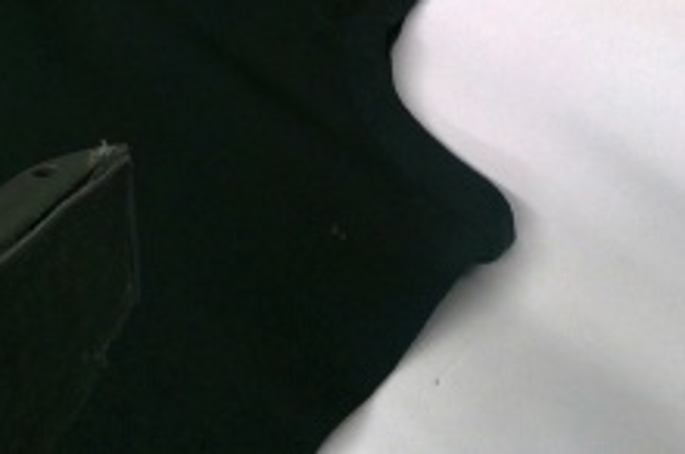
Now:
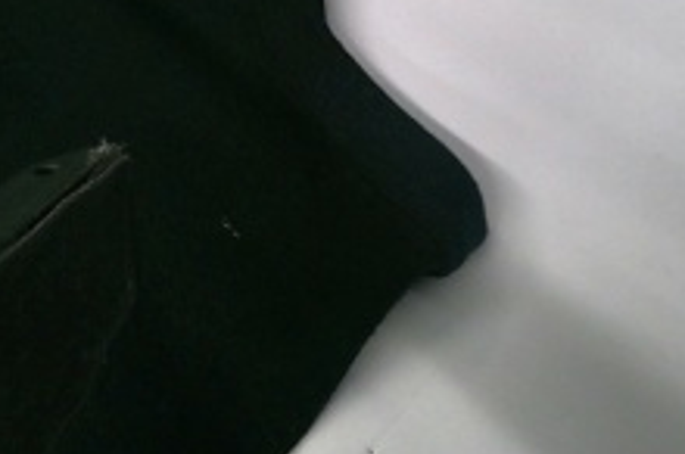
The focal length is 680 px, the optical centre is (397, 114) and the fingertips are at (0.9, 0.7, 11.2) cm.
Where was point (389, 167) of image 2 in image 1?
[448, 192]
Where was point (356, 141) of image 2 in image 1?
[424, 176]
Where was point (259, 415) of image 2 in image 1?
[360, 357]
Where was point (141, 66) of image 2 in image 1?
[259, 125]
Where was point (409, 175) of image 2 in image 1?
[463, 198]
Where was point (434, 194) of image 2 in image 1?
[480, 207]
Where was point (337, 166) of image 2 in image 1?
[412, 192]
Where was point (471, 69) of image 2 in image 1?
[500, 132]
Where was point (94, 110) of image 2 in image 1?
[224, 156]
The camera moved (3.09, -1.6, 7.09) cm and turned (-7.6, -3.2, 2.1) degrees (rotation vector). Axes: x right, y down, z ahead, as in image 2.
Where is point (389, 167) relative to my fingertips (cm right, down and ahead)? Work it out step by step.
Match in image 1: (448, 192)
Lens distortion: small
With the camera's turn undone = (448, 192) rotated by (7.6, 3.2, -2.1) degrees = (487, 99)
Shift in x = 487 − 389 = 98 px
Pixels from centre = 487 − 397 = 90 px
Depth = (focal length × move right − pixels from centre × move ahead) ÷ shift = (680 × 3.09 − 90 × 7.09) ÷ 98 = (2101.2 − 638.1) ÷ 98 = 1463.1 ÷ 98 = 14.9 cm
Right of the camera = (x − centre x) × depth ÷ focal length = (389 − 397) × 14.9 ÷ 680 = -0.2 cm
Down from the camera = (y − centre y) × depth ÷ focal length = (167 − 114) × 14.9 ÷ 680 = 1.2 cm
From the fingertips = (right, down, depth) − fingertips = (-0.2, 1.2, 14.9) − (0.9, 0.7, 11.2) = (-1.1, 0.5, 3.7) cm
Would closing now pinch that exact spot? no
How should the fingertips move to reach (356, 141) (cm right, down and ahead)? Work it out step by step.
Match in image 1: (424, 176)
Lens distortion: small
With the camera's turn undone = (424, 176) rotated by (7.6, 3.2, -2.1) degrees = (463, 84)
Shift in x = 463 − 356 = 107 px
Pixels from centre = 463 − 397 = 66 px
Depth = (focal length × move right − pixels from centre × move ahead) ÷ shift = (680 × 3.09 − 66 × 7.09) ÷ 107 = (2101.2 − 467.94) ÷ 107 = 1633.26 ÷ 107 = 15.3 cm
Right of the camera = (x − centre x) × depth ÷ focal length = (356 − 397) × 15.3 ÷ 680 = -0.9 cm
Down from the camera = (y − centre y) × depth ÷ focal length = (141 − 114) × 15.3 ÷ 680 = 0.6 cm
From the fingertips = (right, down, depth) − fingertips = (-0.9, 0.6, 15.3) − (0.9, 0.7, 11.2) = (-1.8, -0.1, 4.1) cm
Would closing now pinch that exact spot? no
